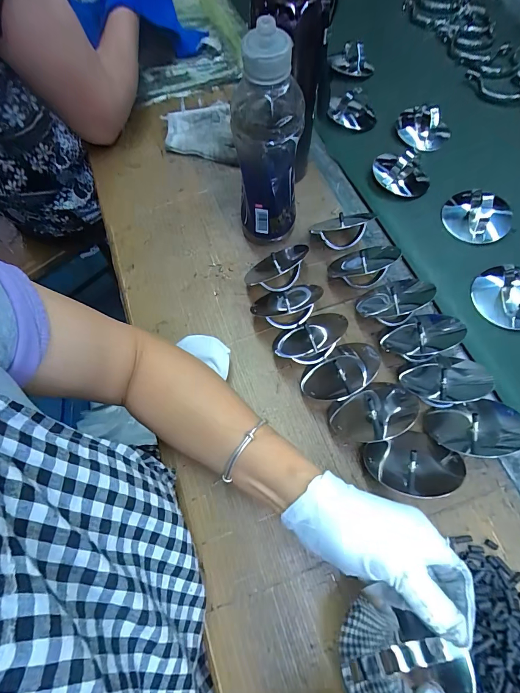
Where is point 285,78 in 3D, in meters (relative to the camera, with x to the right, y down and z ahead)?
(0.021, -0.224, 0.294)

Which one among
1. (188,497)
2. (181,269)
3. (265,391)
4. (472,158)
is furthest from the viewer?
(472,158)

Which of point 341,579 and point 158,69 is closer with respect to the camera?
point 341,579

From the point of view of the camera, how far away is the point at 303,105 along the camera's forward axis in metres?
0.322

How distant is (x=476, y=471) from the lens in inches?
13.60

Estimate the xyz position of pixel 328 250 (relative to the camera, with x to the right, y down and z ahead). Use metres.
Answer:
(0.089, -0.125, 0.459)

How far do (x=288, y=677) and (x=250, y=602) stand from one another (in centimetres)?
6.0

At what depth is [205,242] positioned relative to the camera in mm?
474

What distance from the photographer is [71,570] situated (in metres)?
0.189

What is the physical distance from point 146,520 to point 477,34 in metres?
0.983

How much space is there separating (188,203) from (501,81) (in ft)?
1.936

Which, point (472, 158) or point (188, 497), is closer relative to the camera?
point (188, 497)

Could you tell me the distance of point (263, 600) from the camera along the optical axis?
309 millimetres

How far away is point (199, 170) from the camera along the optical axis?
1.745ft

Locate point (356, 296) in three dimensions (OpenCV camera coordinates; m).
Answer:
(0.118, -0.062, 0.431)

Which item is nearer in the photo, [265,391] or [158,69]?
[265,391]

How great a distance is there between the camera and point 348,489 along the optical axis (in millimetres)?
267

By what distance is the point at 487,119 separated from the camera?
0.587 meters

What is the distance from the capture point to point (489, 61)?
65.2cm

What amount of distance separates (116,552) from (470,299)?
1.416 ft

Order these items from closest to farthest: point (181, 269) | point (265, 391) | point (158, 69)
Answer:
point (265, 391), point (181, 269), point (158, 69)

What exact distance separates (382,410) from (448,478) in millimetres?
85

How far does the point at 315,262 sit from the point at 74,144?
0.415m
